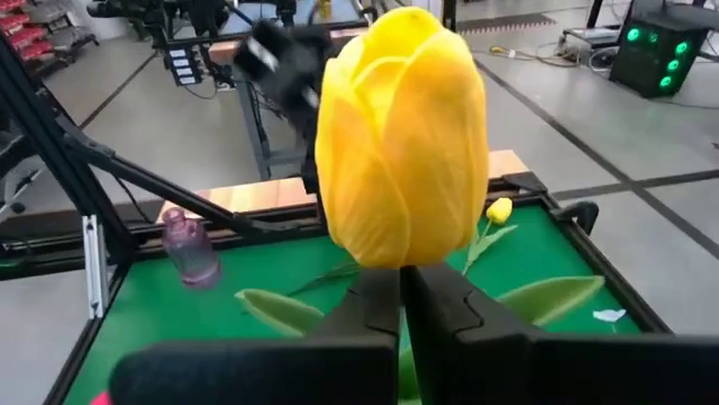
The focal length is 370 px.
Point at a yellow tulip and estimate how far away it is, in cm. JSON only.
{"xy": [500, 208], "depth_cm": 63.4}
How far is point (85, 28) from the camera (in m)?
4.604
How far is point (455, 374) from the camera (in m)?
0.061
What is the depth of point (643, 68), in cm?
288.0
